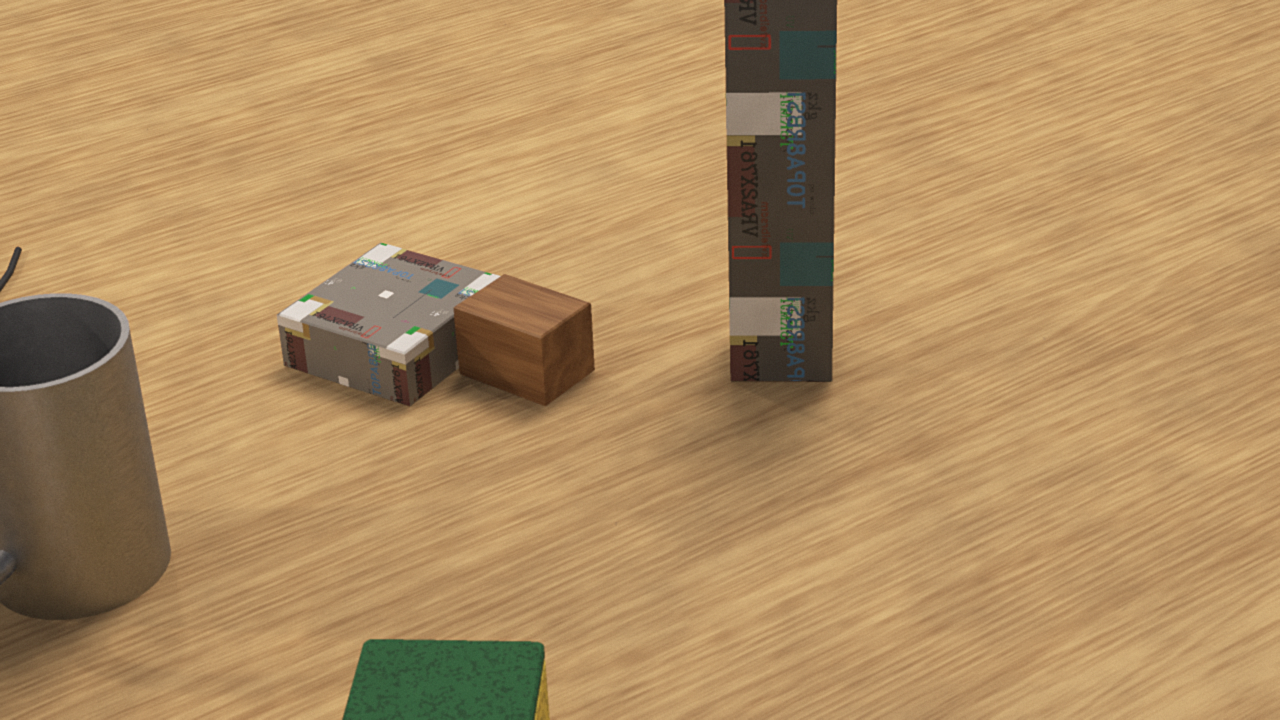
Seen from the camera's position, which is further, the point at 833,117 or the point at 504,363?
the point at 504,363

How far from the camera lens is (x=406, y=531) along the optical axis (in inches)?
35.59

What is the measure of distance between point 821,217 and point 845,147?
261 mm

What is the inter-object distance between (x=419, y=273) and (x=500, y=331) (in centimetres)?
7.6

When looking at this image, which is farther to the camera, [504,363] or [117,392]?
[504,363]

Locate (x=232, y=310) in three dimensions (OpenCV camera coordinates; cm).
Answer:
(-20.3, -2.5, 106.8)

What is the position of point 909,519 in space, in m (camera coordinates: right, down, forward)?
(0.113, 0.067, 0.898)

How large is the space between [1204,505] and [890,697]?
18.4 cm

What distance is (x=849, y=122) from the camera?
1.23m

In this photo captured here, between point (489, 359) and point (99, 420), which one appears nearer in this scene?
point (99, 420)

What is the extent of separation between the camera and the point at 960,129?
121.4cm

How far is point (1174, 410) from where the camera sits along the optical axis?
0.96 m

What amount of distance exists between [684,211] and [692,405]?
19.0 centimetres

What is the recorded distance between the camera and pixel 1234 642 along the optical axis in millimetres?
823

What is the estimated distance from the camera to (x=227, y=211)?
1.16 metres

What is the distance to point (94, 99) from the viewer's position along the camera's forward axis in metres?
1.29

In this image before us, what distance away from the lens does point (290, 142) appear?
4.037 feet

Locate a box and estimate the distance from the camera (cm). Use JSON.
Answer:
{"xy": [381, 323], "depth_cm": 99.3}
